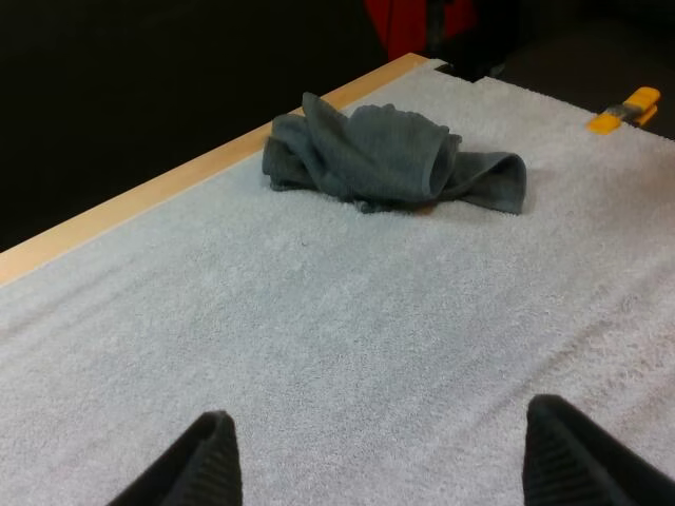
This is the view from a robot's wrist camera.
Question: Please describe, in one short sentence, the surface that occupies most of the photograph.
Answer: The surface is a flat tabletop covered with white, towel-like fabric and bordered by a wooden edge.

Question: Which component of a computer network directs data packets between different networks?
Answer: A router

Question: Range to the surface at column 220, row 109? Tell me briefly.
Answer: 90.5 cm, roughly.

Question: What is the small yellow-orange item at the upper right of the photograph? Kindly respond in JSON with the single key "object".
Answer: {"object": "clamp"}

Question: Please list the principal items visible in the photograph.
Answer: Dark grey cloth, yellow-orange clamp, white fabric covering, wooden edge, black gripper fingers

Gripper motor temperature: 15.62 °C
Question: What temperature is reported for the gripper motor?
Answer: 15.62 °C

